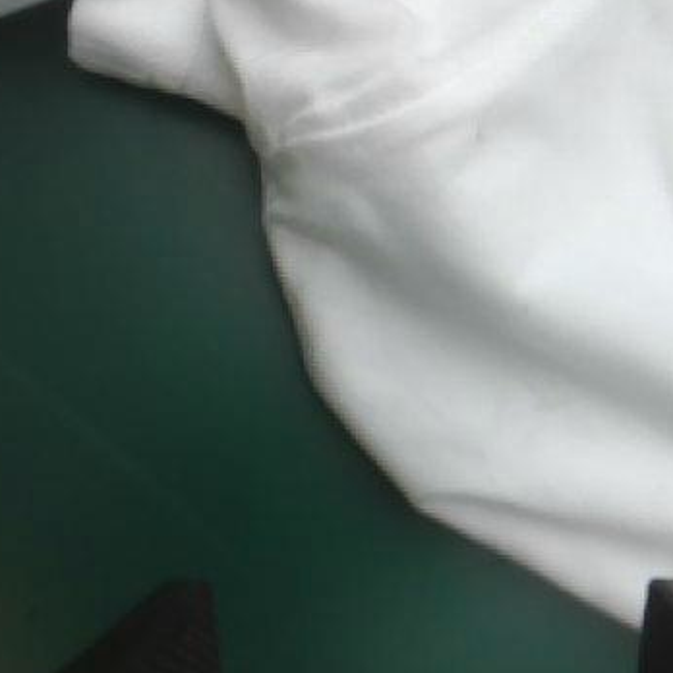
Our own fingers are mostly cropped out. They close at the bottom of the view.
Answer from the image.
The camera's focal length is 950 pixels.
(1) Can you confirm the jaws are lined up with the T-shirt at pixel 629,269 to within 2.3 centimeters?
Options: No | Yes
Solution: No
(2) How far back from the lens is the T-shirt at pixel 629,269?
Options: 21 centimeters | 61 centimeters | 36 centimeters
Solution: 21 centimeters
